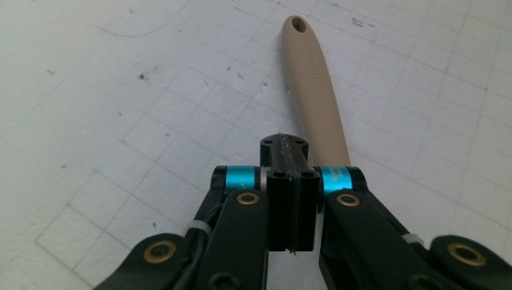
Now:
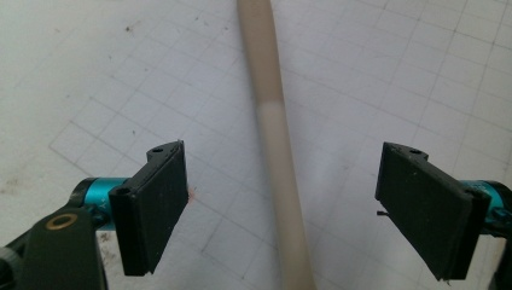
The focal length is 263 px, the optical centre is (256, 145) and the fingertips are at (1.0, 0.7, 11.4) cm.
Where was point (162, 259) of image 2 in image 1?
out of view
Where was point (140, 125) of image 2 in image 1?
[163, 214]
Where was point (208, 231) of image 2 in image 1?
out of view
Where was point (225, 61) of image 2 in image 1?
[267, 128]
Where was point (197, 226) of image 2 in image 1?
out of view
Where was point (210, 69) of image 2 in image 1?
[250, 139]
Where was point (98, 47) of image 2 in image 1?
[104, 99]
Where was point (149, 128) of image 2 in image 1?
[174, 219]
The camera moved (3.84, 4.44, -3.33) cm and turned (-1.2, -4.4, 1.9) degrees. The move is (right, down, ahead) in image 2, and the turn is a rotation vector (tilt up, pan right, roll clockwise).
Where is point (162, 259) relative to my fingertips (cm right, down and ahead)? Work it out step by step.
Match in image 1: out of view, so can't triangulate
Depth ≈ 13.3 cm
Right of the camera = (x - centre x) * depth / focal length = (162 - 256) * 13.3 / 263 = -4.8 cm
Down from the camera = (y - centre y) * depth / focal length = (259 - 145) * 13.3 / 263 = 5.8 cm
Offset = (right, down, depth) - fingertips = (-4.8, 5.8, 13.3) - (1.0, 0.7, 11.4) = (-5.8, 5.1, 1.9) cm
Would the fingertips close on that exact spot? no
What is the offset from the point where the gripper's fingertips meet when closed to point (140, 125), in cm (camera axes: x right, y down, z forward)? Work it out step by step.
Match in image 1: (163, 214)
Lens distortion: small
Without the rotation = (163, 214) rotated by (1.2, 4.4, -1.9) degrees = (188, 209)
Parallax in y = 209 - 125 = 84 px
Pixels from centre = 209 - 145 = 64 px
Depth = (focal length * move down - pixels from centre * move ahead) / parallax = (263 * 4.44 - 64 * (-3.33)) / 84 = (1167.72 - (-213.12)) / 84 = 1380.84 / 84 = 16.4 cm
Right of the camera = (x - centre x) * depth / focal length = (140 - 256) * 16.4 / 263 = -7.2 cm
Down from the camera = (y - centre y) * depth / focal length = (125 - 145) * 16.4 / 263 = -1.2 cm
Offset = (right, down, depth) - fingertips = (-7.2, -1.2, 16.4) - (1.0, 0.7, 11.4) = (-8.2, -1.9, 5.0) cm
Would the fingertips close on that exact spot? no
